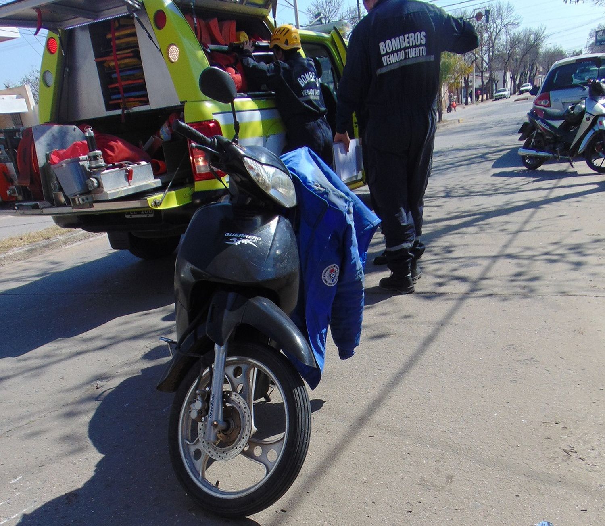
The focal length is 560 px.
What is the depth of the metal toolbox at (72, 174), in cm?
417.6
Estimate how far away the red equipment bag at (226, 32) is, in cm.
629.3
